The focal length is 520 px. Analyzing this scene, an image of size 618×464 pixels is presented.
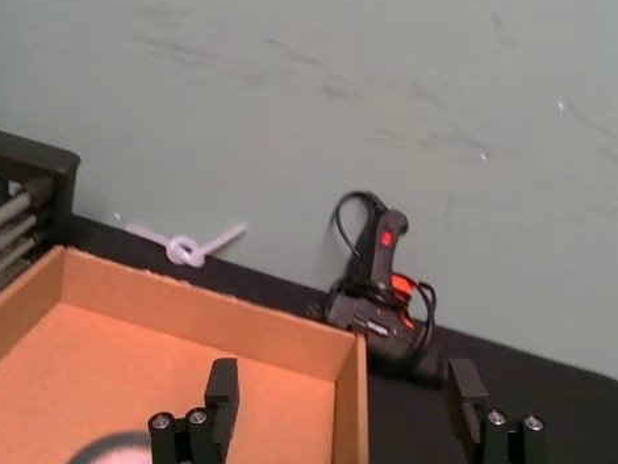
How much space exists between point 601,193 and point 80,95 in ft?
1.309

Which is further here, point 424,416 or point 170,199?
point 170,199

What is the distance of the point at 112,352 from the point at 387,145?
230mm

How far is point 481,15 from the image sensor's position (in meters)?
0.335

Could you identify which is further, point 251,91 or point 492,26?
point 251,91

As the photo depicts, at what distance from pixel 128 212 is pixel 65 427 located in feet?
0.683

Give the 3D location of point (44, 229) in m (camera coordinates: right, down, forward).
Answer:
(-0.159, -0.002, 0.315)

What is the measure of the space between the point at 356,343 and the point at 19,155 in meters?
0.233

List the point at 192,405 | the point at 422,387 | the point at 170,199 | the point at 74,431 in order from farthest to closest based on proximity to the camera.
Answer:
the point at 170,199 > the point at 422,387 > the point at 192,405 > the point at 74,431

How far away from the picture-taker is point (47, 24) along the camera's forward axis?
0.375 meters

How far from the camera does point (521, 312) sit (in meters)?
0.427

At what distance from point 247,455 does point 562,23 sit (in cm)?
32.9

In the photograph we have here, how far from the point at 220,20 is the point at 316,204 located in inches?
5.92

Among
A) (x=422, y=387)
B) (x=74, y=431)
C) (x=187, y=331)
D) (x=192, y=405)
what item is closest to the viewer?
(x=74, y=431)

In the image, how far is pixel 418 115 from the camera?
14.43 inches

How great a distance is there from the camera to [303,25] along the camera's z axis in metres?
0.351

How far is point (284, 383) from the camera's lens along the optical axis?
328 millimetres

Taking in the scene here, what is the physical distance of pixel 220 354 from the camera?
0.335 metres

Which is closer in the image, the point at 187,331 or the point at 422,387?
the point at 187,331

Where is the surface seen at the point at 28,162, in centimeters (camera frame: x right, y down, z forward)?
(-16.6, -4.1, 30.8)

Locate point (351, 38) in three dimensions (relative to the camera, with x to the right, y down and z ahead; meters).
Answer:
(0.029, -0.133, 0.350)

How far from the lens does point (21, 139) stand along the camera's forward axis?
32.9 cm

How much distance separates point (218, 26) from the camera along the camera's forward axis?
359 millimetres
